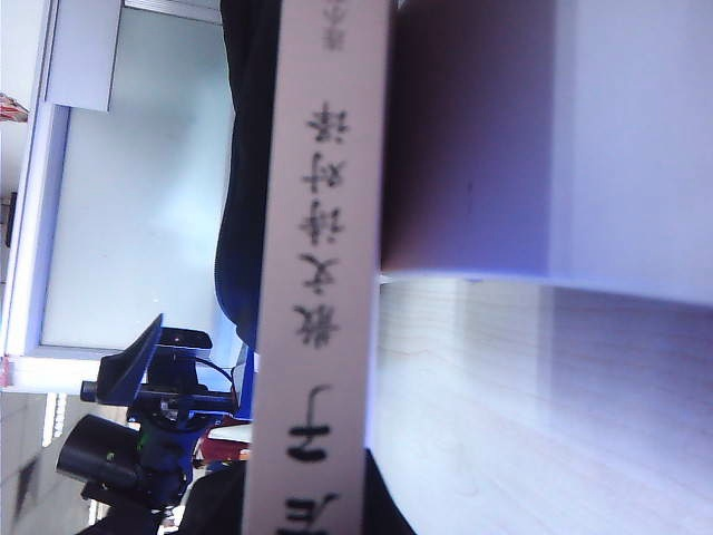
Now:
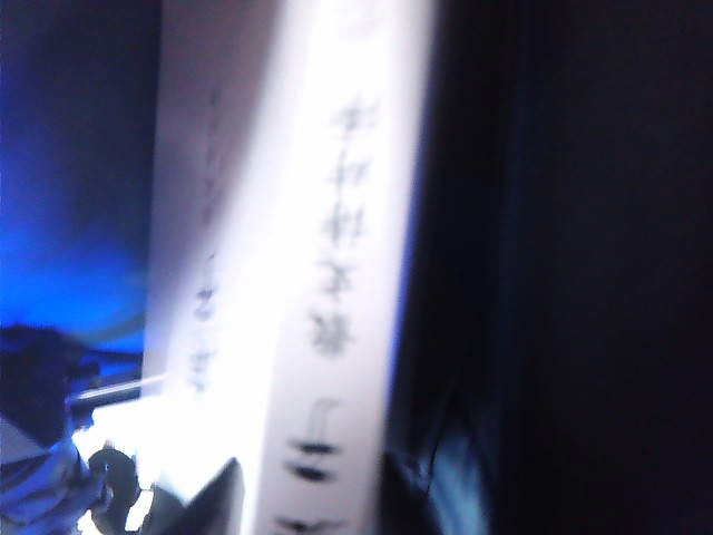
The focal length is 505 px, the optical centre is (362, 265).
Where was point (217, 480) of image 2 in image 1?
on the gripper
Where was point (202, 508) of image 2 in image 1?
on the gripper
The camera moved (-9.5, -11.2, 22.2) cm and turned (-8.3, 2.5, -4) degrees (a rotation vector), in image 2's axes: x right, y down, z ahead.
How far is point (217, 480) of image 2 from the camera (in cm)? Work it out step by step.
In image 1: it moves with the camera, so can't triangulate
Depth: about 8.6 cm
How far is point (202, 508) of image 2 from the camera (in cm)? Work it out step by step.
In image 1: it moves with the camera, so can't triangulate
Depth: about 7.9 cm
